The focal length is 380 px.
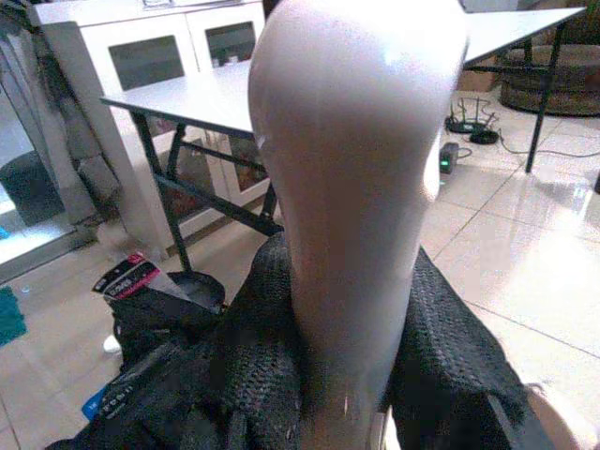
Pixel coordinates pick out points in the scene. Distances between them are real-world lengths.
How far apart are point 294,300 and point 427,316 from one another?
0.071 ft

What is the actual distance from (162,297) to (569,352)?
99.1 cm

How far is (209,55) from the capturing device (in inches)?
52.78

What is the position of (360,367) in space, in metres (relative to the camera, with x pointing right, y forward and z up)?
(0.009, 0.061, -0.023)

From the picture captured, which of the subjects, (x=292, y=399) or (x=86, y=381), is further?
(x=86, y=381)

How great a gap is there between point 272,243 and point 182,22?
4.526 feet

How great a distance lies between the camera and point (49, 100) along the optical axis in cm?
131.8

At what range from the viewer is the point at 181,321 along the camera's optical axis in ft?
2.815

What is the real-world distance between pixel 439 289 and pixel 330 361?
0.023 m

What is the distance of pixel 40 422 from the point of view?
37.89 inches

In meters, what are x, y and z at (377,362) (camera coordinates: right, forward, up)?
(0.012, 0.061, -0.022)

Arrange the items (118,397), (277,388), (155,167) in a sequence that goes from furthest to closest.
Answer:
1. (155,167)
2. (118,397)
3. (277,388)

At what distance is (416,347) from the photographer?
0.195 ft

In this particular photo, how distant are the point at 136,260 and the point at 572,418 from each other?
2.729 feet

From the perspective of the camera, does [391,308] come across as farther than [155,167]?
No

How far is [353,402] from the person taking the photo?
0.065 m

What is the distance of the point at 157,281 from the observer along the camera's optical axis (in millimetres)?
900

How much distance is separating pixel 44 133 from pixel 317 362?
63.18 inches

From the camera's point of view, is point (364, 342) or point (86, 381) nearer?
point (364, 342)

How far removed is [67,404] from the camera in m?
0.995

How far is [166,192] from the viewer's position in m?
1.085

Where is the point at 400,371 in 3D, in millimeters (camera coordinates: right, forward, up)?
(16, 63, -24)

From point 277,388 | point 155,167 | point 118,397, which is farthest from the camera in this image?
point 155,167
